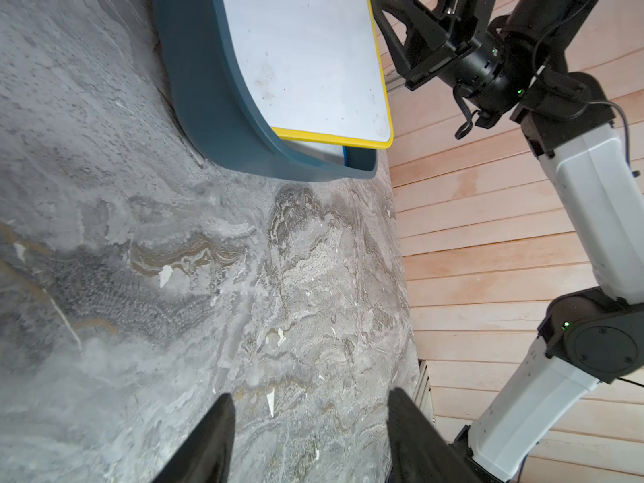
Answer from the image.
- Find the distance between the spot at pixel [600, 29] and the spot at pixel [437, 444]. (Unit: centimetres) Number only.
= 85.9
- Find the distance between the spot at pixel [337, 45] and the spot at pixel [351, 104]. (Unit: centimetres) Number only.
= 4.8
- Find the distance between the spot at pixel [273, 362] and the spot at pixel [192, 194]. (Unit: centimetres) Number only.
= 14.2
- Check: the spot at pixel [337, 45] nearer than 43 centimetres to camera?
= yes
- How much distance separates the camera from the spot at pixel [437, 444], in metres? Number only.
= 0.068
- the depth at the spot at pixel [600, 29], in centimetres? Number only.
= 57.5
